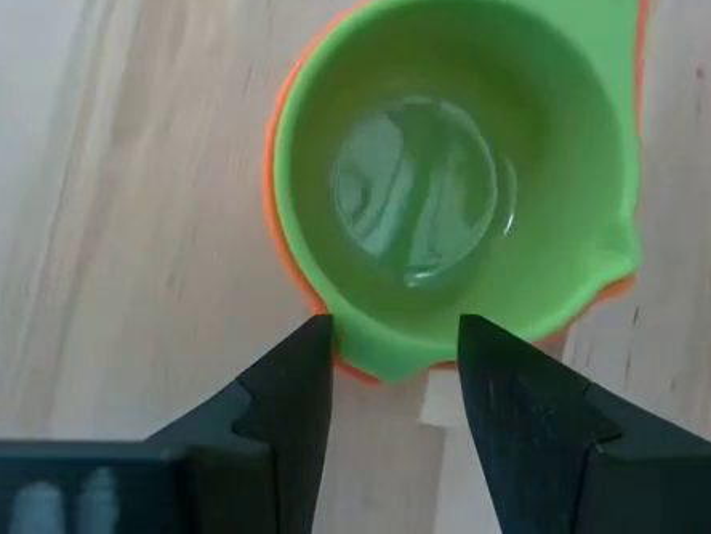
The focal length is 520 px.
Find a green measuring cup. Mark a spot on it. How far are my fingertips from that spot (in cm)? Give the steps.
Where the fingertips would meet: pixel (403, 340), depth ~ 11.0 cm
Green measuring cup: pixel (453, 165), depth ~ 15.2 cm
Ahead = object depth - fingertip depth = 15.2 - 11.0 = 4.2 cm
Right of the fingertips ~ 1.9 cm
Down from the fingertips ~ -4.3 cm
Straight-line distance = sqrt(ahead**2 + right**2 + down**2) = sqrt(4.2**2 + 1.9**2 + (-4.3)**2) = 6.3 cm
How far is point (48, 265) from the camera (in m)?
0.15
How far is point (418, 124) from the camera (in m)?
0.15
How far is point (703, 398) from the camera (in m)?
0.18
